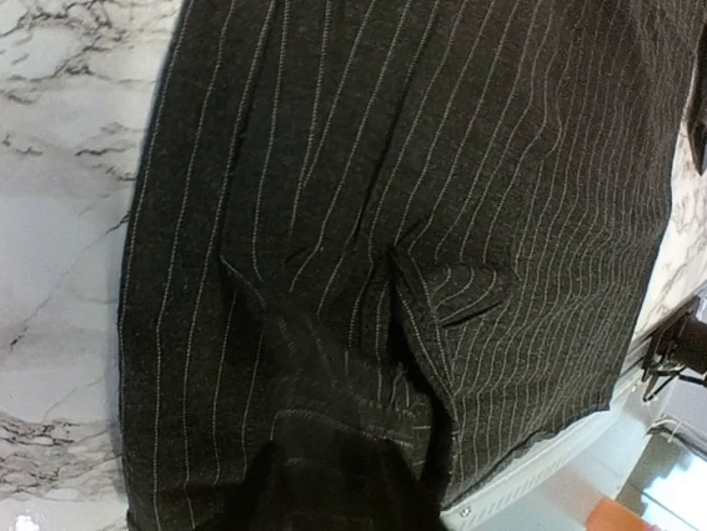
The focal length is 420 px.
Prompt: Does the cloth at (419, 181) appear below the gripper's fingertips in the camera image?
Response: no

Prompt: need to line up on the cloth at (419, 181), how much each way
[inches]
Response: right: 1.2; up: 1.8

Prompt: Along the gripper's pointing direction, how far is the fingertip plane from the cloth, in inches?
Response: 2.9

